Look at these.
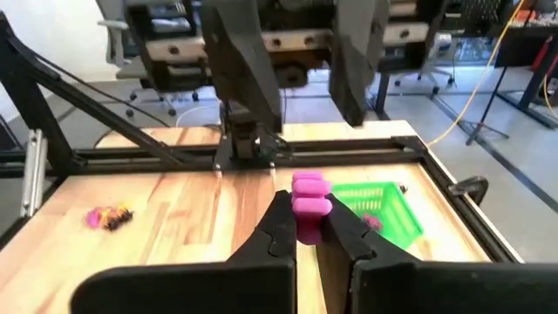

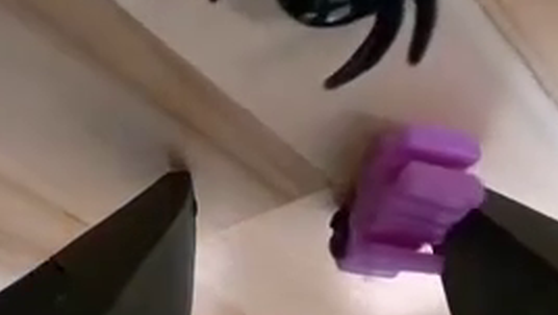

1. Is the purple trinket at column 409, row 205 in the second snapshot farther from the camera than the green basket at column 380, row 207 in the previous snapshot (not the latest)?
No
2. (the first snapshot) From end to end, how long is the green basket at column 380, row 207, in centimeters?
12.6
